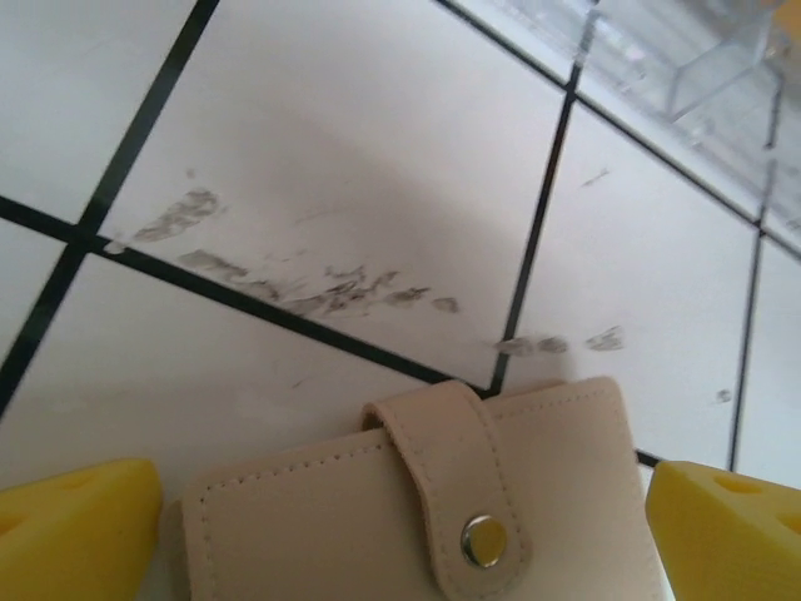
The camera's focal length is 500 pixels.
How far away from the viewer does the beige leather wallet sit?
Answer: 9.2 cm
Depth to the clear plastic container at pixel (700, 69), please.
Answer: 18.5 cm
